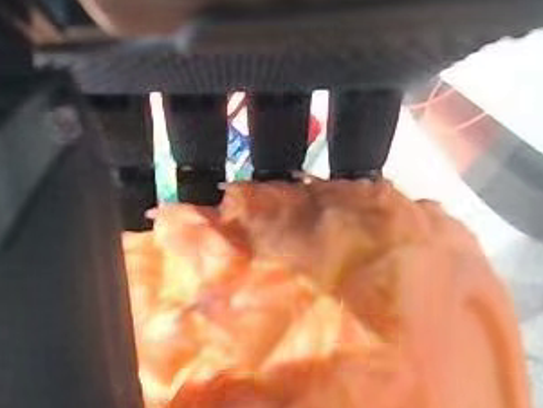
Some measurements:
<question>How far is point <399, 365> from where the picture was taken? Roughly is fine.</question>
<answer>The camera is 94 mm from point <399, 365>.</answer>
<question>Give the range difference of point <159, 244> relative to point <385, 0>. Roughly is fine.</question>
<answer>About 60 mm further away.</answer>
<question>Give the depth of point <255, 271> relative to the camera. Roughly is fine.</question>
<answer>Point <255, 271> sits about 103 mm away.</answer>
<question>Which is further into the scene, point <109, 64> or point <403, 212>?</question>
<answer>My answer is point <403, 212>.</answer>
<question>Is point <257, 356> in excess of 130 mm from the lens?</question>
<answer>No</answer>
<question>So how far is point <159, 244> from point <255, 271>? Roughly is fine.</question>
<answer>That's roughly 24 mm.</answer>
<question>Not the pixel distance, the real one: how far is point <399, 365> from point <403, 212>? Roughly is fine.</question>
<answer>Roughly 30 mm.</answer>
<question>What's the 3D distance point <109, 64> to point <385, 0>? Roughly is fine.</question>
<answer>Roughly 30 mm.</answer>
